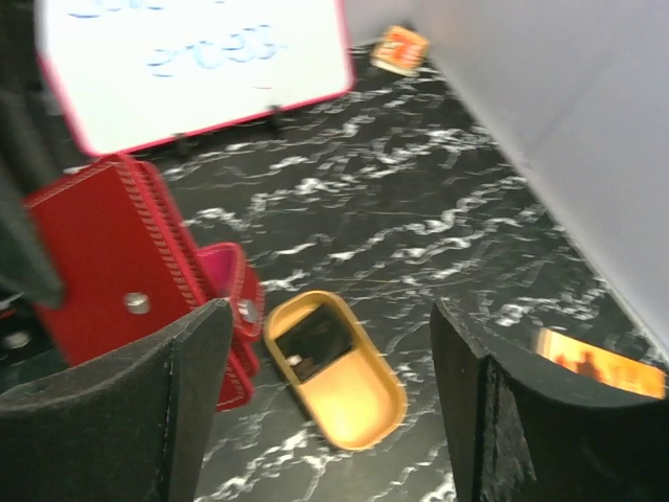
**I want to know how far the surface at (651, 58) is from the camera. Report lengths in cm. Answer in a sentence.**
The surface at (651, 58) appears at a camera distance of 54.8 centimetres.

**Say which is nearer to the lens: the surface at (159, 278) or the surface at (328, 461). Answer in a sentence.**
From the camera's viewpoint, the closer of the surface at (159, 278) and the surface at (328, 461) is the surface at (159, 278).

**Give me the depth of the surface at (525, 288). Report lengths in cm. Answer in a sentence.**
From the lens, the surface at (525, 288) is about 65.8 centimetres away.

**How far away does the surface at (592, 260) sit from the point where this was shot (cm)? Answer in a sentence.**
The range from the camera to the surface at (592, 260) is 69.7 centimetres.

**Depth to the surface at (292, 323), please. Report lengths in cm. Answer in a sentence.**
From the lens, the surface at (292, 323) is about 56.9 centimetres away.

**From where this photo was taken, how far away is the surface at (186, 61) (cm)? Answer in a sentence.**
The camera sees the surface at (186, 61) at a depth of 64.1 centimetres.

